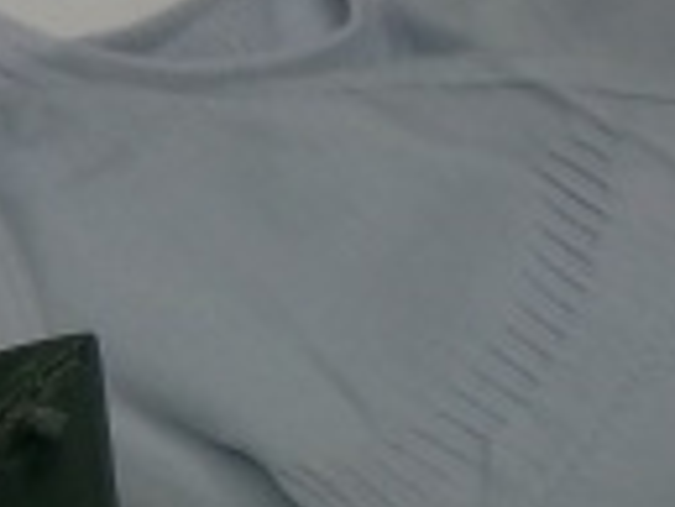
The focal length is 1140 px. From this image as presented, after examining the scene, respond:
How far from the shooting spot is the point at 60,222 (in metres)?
0.260

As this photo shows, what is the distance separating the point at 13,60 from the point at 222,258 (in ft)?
0.330

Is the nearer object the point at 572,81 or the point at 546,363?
the point at 546,363

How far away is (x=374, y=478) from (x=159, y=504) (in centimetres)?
4.0

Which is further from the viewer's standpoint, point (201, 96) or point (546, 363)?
point (201, 96)

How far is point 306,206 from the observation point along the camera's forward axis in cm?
25.9

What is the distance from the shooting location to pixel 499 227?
0.247m

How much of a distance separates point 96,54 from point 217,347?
0.108 m

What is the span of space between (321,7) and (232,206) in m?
0.114

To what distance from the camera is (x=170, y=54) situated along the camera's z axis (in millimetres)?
344

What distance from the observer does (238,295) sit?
246 mm

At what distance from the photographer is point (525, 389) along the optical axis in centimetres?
22.1

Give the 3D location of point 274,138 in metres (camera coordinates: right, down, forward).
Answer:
(-0.013, -0.026, 0.269)

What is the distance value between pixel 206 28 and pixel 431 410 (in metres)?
0.169

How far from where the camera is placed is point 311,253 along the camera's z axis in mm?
253

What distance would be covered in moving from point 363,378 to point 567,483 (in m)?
0.046

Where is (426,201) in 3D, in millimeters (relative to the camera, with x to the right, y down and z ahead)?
(21, -11, 256)

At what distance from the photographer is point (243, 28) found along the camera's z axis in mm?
348

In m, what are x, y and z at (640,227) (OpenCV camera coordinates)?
(0.066, -0.006, 0.240)

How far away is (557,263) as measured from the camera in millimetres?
239
